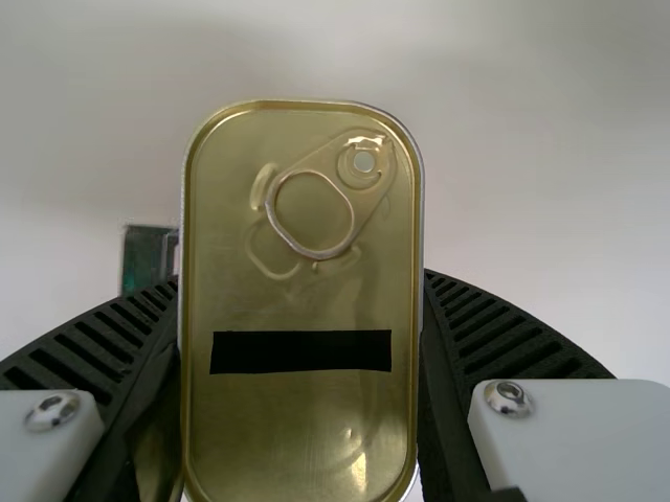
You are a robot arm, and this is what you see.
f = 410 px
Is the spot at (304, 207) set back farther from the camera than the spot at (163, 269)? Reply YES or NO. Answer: NO
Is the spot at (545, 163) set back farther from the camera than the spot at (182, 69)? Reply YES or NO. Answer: YES
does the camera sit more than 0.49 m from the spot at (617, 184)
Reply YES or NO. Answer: NO
